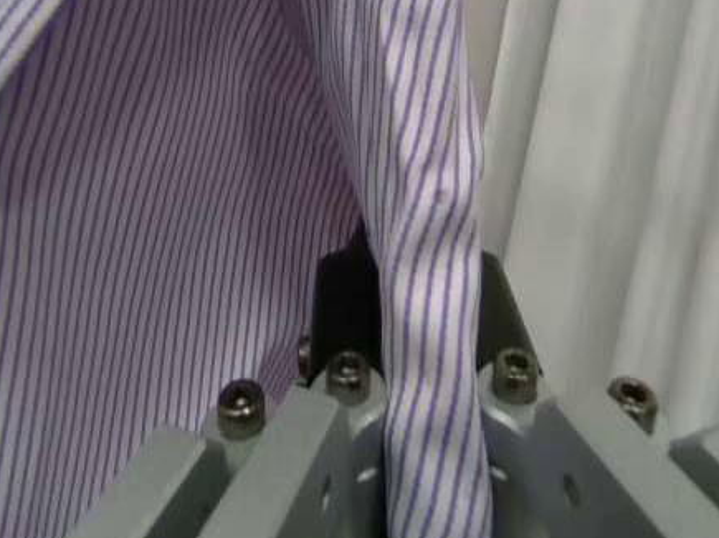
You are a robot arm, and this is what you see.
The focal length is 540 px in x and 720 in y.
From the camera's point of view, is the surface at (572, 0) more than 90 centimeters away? no
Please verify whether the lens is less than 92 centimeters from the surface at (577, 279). yes
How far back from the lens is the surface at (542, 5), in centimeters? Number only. 48.8
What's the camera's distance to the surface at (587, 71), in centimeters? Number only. 45.6
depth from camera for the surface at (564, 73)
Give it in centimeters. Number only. 46.5
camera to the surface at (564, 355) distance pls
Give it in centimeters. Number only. 45.2
